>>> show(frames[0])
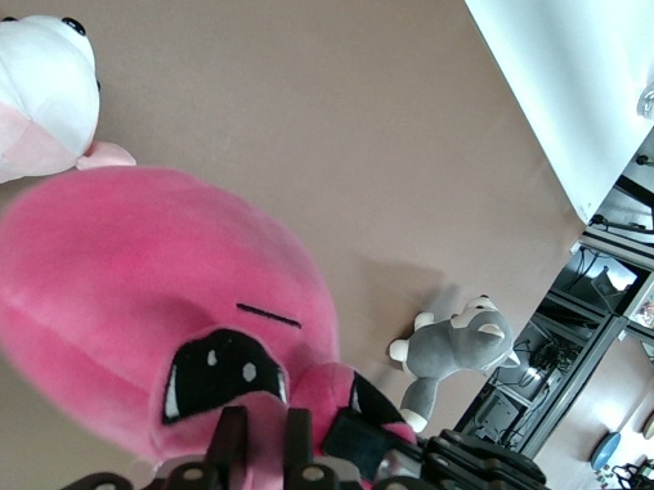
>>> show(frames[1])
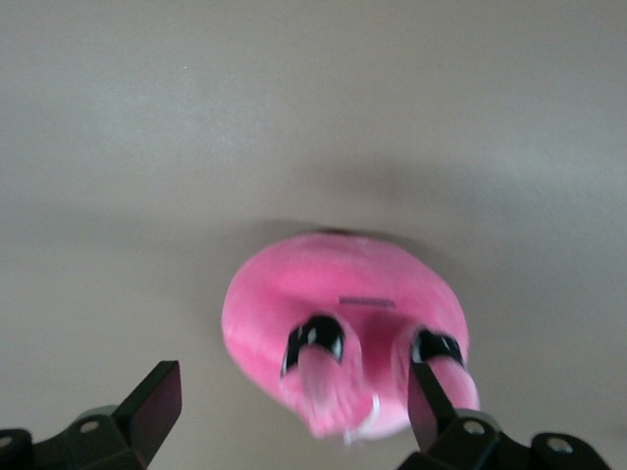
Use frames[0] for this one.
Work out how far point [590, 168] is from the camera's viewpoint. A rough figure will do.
1.12 m

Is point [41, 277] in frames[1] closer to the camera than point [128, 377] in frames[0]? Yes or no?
No

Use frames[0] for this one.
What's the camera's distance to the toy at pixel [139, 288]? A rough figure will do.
0.19 m

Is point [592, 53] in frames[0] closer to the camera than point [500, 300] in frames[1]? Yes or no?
No

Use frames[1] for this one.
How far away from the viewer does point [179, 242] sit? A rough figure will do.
0.36 m

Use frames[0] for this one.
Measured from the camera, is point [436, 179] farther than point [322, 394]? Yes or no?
Yes

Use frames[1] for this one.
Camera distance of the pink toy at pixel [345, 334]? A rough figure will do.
0.21 m

